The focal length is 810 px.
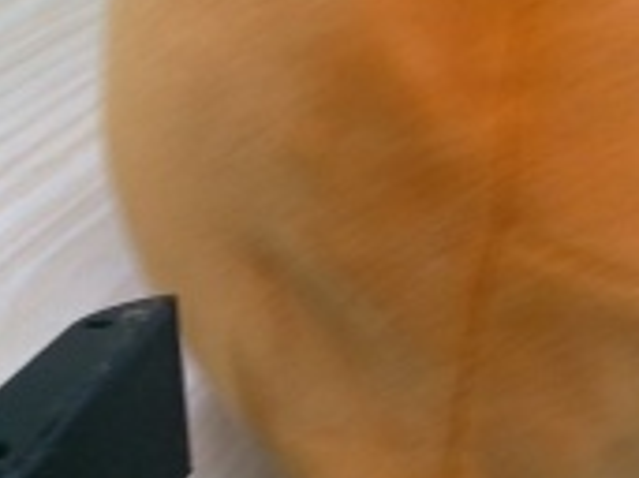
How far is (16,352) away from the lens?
0.539ft

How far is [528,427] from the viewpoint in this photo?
0.080 metres

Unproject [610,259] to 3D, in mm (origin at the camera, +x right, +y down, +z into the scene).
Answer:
(27, 2, 73)

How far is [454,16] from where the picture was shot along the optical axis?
7.1cm

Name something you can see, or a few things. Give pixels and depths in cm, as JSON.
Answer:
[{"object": "orange belly", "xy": [495, 229], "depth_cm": 7.4}]

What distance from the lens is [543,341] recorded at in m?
0.077

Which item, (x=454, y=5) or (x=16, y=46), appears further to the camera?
(x=16, y=46)

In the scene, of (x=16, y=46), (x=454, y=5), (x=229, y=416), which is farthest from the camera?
(x=16, y=46)

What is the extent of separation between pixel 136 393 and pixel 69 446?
0.048 ft

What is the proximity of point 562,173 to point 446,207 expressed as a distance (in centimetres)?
1.1

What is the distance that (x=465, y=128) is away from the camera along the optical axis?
73mm

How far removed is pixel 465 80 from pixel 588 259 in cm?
2.0

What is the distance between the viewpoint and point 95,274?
180mm

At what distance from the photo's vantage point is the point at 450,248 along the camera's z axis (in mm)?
76

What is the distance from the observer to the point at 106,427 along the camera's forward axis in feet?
0.265

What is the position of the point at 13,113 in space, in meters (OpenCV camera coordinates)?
(-0.076, -0.031, 0.217)

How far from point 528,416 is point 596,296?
0.048ft
